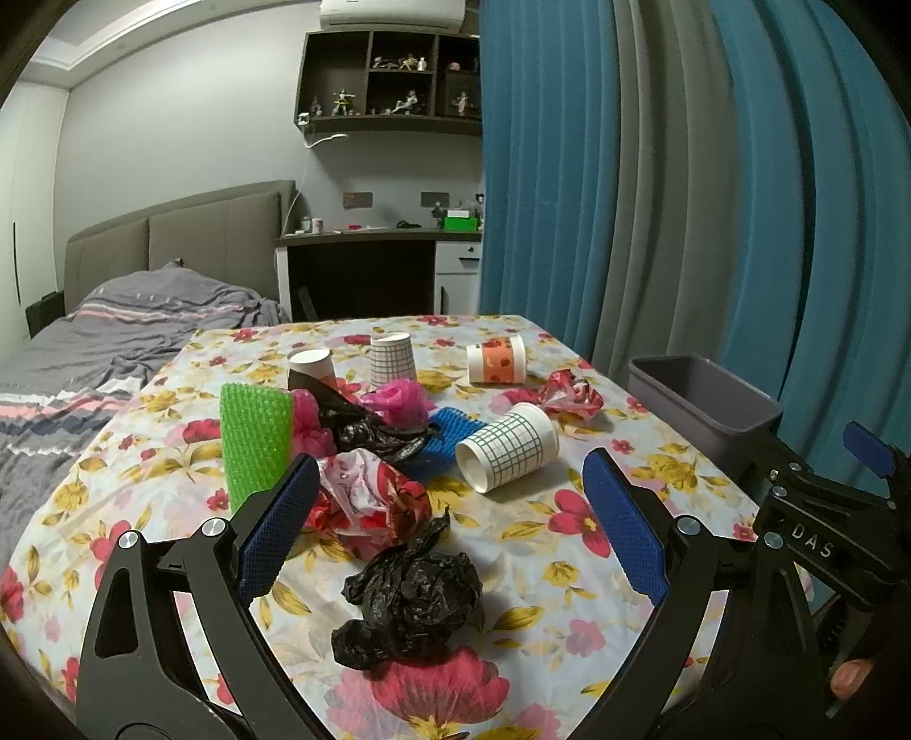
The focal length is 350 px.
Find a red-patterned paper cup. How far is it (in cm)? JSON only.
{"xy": [498, 361], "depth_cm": 47.6}
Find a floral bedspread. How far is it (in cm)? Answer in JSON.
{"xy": [564, 612], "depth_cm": 18.4}
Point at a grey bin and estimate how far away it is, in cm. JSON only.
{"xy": [713, 407], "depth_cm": 51.5}
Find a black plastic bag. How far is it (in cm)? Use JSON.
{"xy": [415, 594], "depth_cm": 15.5}
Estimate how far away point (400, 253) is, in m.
1.619
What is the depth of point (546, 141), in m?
0.890
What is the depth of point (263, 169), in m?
1.572
